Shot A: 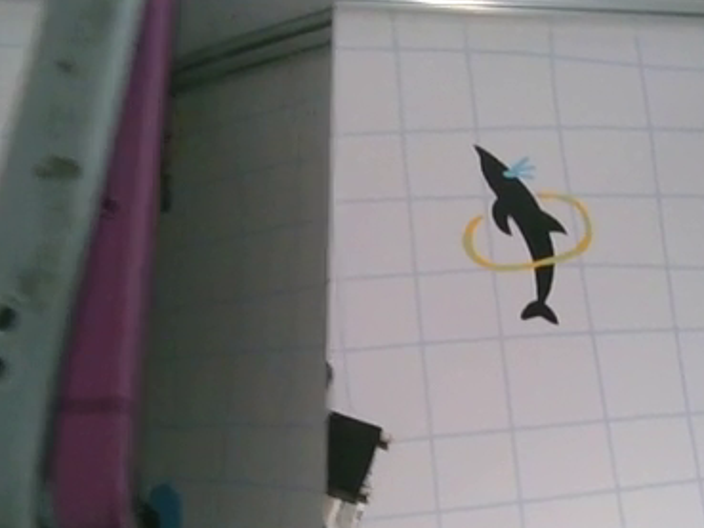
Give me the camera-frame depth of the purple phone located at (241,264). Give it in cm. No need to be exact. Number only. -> 8
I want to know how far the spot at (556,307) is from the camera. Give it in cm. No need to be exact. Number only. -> 72
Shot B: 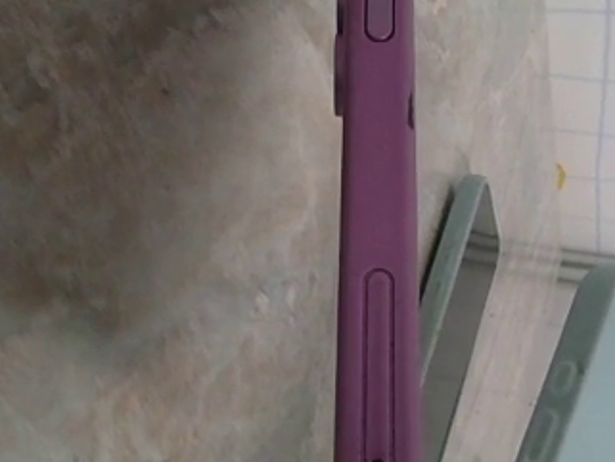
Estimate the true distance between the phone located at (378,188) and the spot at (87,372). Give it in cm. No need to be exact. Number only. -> 7
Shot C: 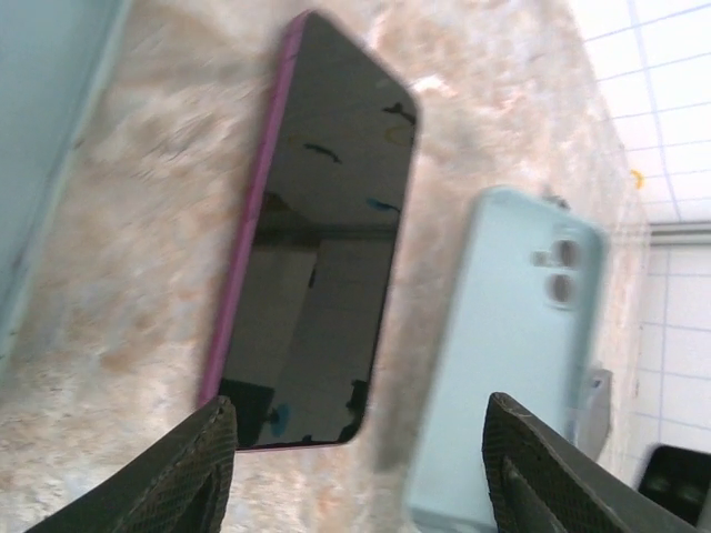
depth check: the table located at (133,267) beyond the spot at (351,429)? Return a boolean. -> false
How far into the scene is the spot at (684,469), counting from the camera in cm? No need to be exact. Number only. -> 21
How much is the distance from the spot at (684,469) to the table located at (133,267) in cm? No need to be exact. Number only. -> 26
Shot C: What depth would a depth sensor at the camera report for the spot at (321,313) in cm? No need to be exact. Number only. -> 15
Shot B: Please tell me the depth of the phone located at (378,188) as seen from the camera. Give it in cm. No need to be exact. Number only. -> 8
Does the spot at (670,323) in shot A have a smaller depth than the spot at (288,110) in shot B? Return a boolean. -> false
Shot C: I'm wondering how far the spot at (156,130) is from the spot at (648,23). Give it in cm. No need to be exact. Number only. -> 46
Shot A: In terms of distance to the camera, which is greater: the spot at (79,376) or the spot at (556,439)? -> spot at (556,439)
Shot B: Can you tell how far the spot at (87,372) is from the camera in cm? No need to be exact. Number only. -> 13
